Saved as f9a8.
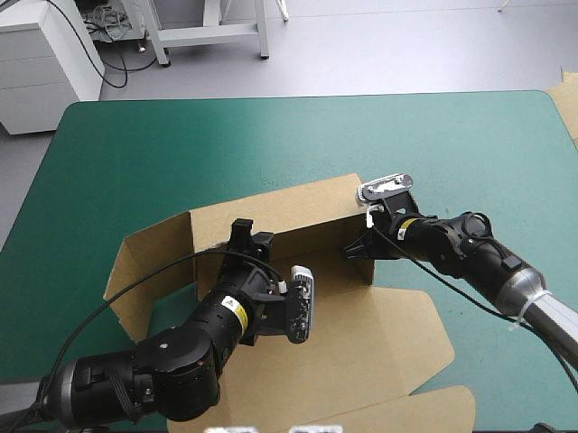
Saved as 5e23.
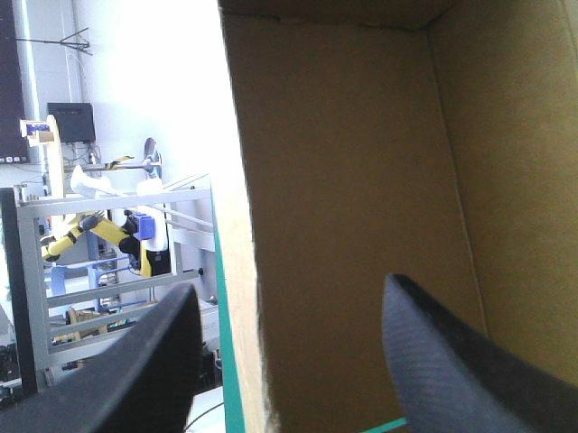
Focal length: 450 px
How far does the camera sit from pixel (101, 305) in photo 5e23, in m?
3.12 meters
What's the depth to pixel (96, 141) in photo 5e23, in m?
4.66 meters
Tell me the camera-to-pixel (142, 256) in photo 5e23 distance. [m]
2.93 meters
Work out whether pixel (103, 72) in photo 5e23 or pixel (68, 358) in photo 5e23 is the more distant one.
Pixel (103, 72) in photo 5e23
